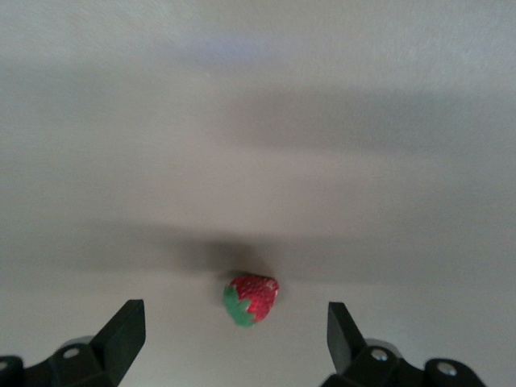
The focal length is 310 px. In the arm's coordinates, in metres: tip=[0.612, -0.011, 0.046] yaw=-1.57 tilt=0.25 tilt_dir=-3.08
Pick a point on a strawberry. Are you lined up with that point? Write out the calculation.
Strawberry: pixel (250, 294)
Where the gripper would land: (241, 258)
Offset right in the image: about 0.006 m
Offset up in the image: about -0.013 m
Image right, in the arm's axes = (cos(yaw), sin(yaw)) = (cos(-1.57), sin(-1.57)) = (0.001, -1.000)
Image up, in the arm's axes = (-sin(yaw), cos(yaw)) = (1.000, 0.001)
Move = offset right * image right + offset up * image up = 0.006 * (0.001, -1.000) + (-0.013) * (1.000, 0.001) = (-0.013, -0.006) m
Goal = tip + move = (0.612, -0.011) + (-0.013, -0.006) = (0.599, -0.017) m
Length of the move = sqrt((-0.013)^2 + (-0.006)^2) = 0.014 m
Lined up (within 0.02 m)? 0.014 < 0.02, so yes
